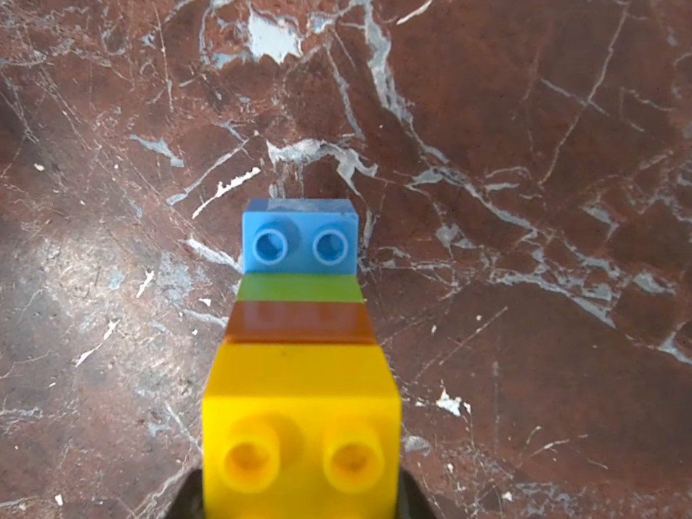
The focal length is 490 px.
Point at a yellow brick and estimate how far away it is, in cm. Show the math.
Position in the image: (299, 409)
Edges: (204, 493), (396, 493)
Apparent span = 396 − 204 = 192 px
Actual span ≈ 3.1 cm
Depth = focal length × actual span ÷ apparent span = 490 × 3.1 ÷ 192 = 7.9 cm
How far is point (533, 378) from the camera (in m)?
0.207
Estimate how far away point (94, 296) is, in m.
0.200
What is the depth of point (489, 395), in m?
0.209
